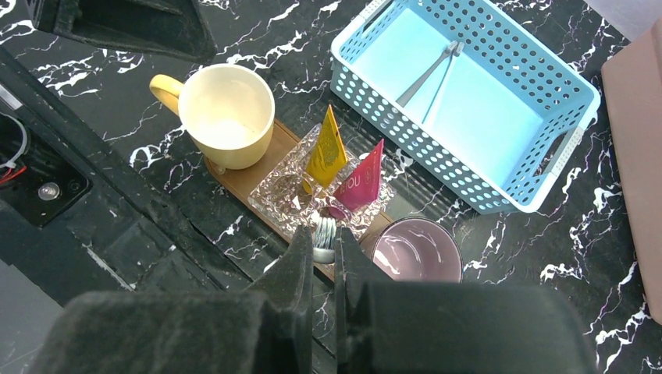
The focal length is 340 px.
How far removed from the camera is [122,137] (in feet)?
1.30

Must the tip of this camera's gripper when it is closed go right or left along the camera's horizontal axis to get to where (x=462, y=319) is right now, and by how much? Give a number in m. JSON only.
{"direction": "right", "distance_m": 0.020}

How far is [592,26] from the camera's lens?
56.8 cm

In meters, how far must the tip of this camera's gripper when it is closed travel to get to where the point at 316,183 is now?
0.17

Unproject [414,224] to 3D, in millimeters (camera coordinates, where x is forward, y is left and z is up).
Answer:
(323, -79, -32)

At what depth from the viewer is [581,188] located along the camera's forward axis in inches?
19.32

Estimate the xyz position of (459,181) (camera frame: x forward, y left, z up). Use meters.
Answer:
(0.413, -0.156, 0.011)

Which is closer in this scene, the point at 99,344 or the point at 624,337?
the point at 99,344

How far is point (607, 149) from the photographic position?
0.52m

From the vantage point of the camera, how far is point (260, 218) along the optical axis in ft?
1.32

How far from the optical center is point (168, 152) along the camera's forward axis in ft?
1.32

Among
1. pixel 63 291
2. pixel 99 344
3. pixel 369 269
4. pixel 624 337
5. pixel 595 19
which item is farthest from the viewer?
pixel 595 19

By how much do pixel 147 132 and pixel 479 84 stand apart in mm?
457

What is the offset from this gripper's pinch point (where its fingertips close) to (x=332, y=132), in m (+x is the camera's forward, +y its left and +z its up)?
(0.112, -0.008, 0.062)

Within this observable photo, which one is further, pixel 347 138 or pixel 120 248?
pixel 347 138

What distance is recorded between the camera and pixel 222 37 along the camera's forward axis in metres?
0.45

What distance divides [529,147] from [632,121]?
0.16 meters

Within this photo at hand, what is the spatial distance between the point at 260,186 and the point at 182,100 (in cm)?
9.7

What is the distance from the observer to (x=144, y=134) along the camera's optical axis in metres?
0.40

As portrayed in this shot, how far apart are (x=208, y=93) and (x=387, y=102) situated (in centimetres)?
19.3

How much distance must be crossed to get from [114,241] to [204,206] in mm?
103

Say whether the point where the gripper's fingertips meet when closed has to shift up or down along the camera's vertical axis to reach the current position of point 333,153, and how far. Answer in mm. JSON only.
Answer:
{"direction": "up", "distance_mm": 46}

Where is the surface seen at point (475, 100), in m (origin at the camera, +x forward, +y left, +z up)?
(0.488, -0.208, 0.130)

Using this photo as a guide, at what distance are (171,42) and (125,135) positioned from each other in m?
0.28

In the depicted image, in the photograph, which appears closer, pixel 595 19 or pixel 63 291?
pixel 63 291

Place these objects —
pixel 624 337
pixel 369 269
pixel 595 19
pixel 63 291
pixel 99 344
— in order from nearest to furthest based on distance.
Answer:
1. pixel 99 344
2. pixel 369 269
3. pixel 63 291
4. pixel 624 337
5. pixel 595 19

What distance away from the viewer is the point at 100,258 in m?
0.36
